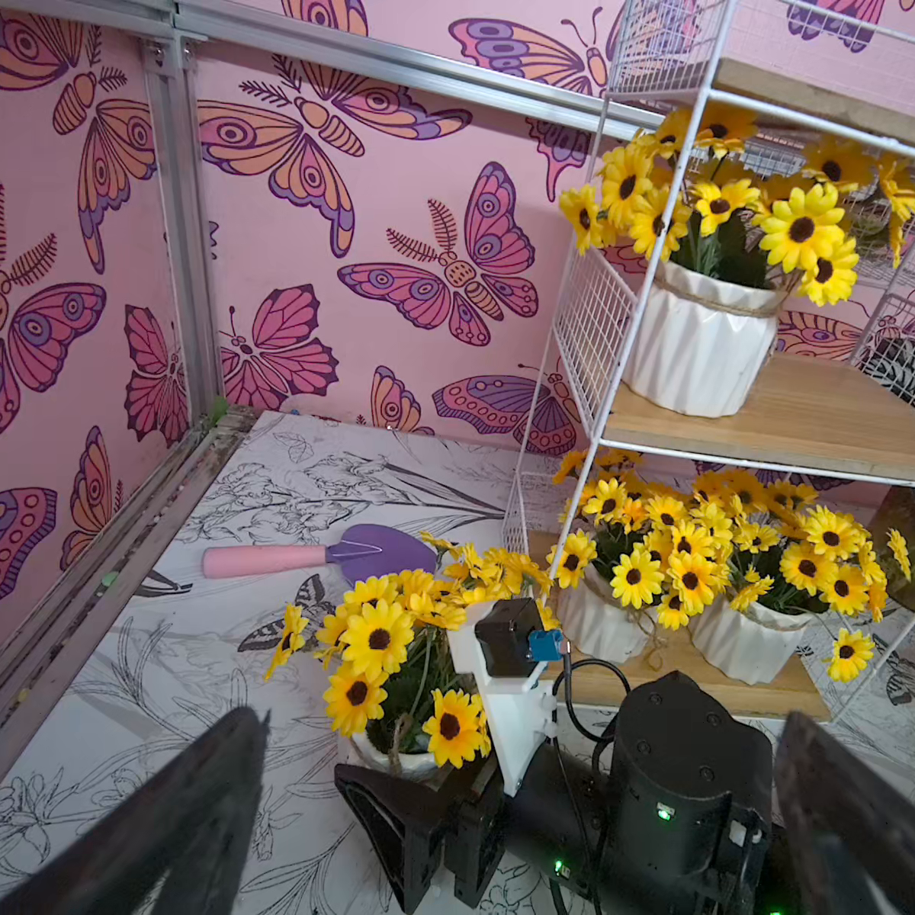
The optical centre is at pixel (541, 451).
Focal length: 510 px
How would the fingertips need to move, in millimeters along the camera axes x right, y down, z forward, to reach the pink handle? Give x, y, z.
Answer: (-260, 44, 361)
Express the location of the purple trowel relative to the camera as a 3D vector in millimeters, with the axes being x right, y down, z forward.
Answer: (-140, 93, 491)
